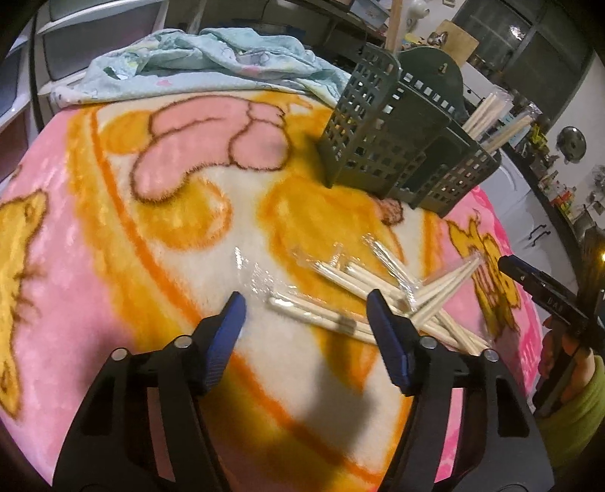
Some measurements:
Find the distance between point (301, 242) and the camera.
Somewhere near 15.1 centimetres.
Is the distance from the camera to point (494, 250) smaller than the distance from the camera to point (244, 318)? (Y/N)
N
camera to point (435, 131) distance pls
Roughly 15.0 centimetres.
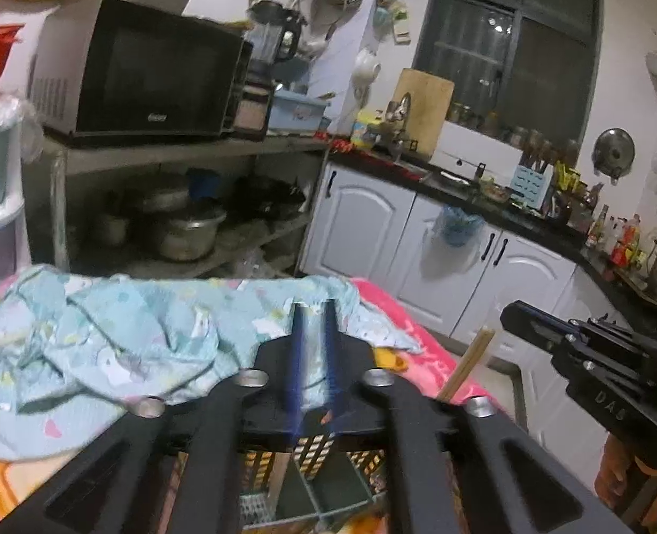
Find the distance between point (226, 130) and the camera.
Somewhere near 77.2 centimetres.
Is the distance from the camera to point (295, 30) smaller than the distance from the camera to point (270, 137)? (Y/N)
Y
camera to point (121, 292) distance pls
Roughly 41.4 centimetres.
